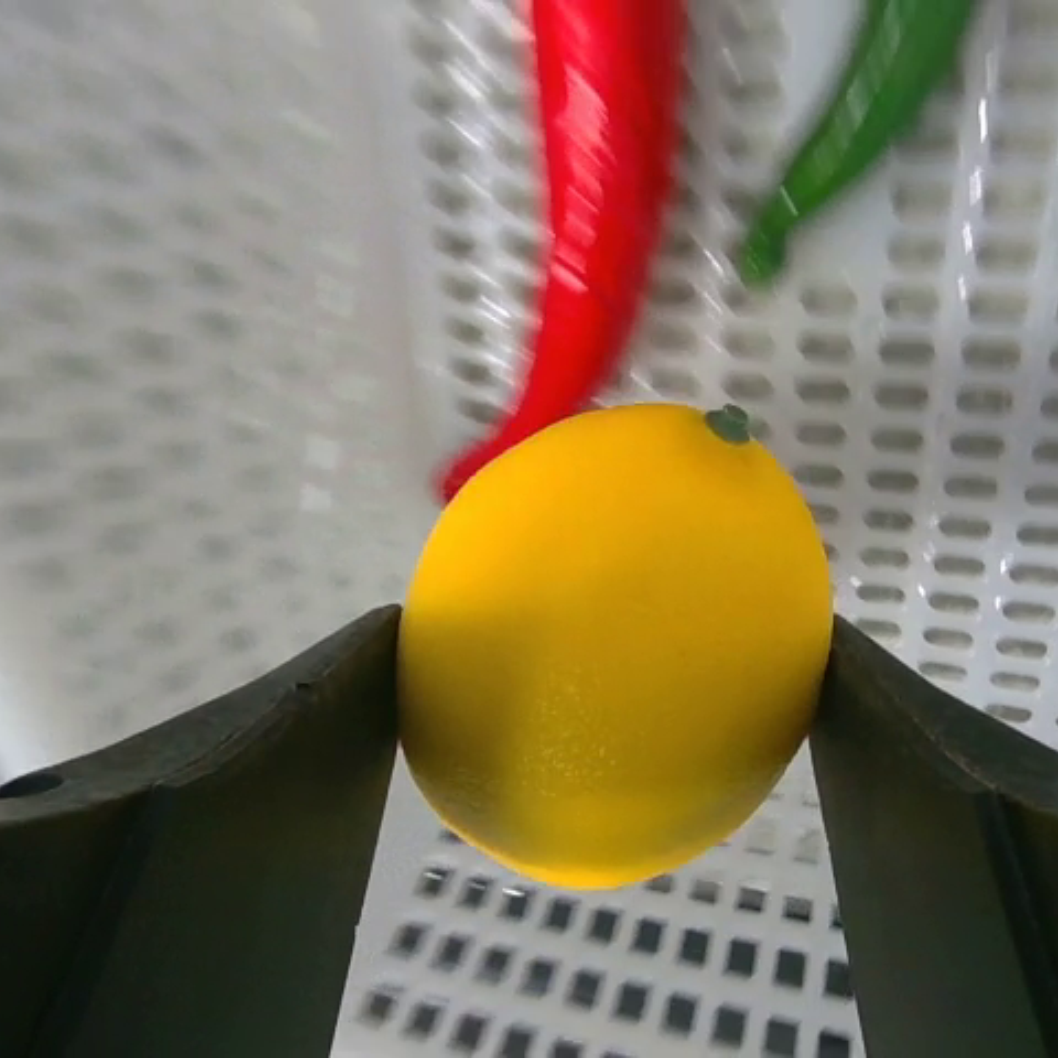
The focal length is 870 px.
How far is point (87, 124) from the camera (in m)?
0.134
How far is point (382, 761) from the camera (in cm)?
13.3
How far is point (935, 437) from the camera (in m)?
0.178
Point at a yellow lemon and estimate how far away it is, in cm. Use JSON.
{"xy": [620, 611], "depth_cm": 11.1}
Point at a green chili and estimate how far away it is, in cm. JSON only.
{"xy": [909, 38], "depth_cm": 13.0}
